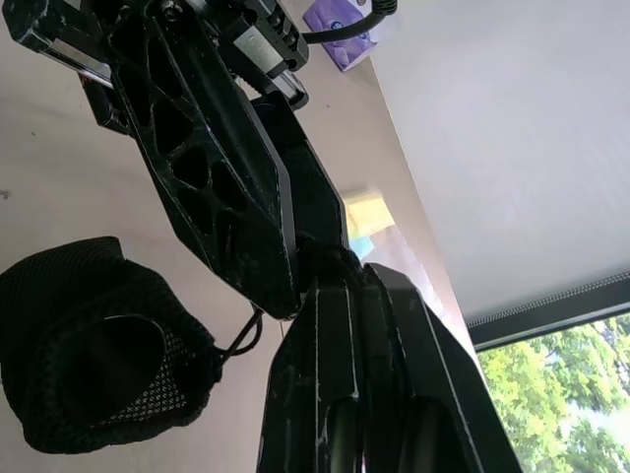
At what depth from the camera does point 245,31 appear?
0.106 m

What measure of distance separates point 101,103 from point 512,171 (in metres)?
0.810

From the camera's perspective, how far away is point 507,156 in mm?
763

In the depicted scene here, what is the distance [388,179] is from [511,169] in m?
0.302

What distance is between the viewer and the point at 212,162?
0.085 m

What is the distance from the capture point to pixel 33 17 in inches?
3.35

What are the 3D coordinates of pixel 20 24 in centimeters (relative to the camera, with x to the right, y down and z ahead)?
(-6.6, -4.8, 8.6)

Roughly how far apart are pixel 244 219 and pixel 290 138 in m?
0.054

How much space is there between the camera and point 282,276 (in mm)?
91

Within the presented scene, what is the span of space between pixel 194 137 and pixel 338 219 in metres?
0.052

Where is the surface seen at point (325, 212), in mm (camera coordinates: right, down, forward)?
(5, -7, 121)

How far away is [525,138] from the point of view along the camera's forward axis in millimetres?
744

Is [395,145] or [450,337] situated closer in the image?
[450,337]

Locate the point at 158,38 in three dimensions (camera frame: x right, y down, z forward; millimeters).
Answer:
(-35, -45, 87)

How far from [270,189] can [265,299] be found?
29 millimetres

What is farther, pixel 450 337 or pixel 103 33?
pixel 103 33

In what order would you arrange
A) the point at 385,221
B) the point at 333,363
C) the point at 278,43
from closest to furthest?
the point at 333,363
the point at 278,43
the point at 385,221

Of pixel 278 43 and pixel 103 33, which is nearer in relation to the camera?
pixel 103 33

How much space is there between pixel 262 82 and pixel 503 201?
76.3 centimetres

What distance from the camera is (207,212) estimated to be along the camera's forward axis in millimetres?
90

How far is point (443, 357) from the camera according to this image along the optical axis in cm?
6.3

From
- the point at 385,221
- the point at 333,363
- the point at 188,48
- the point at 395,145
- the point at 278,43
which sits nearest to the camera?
the point at 333,363

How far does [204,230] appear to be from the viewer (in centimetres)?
9.1
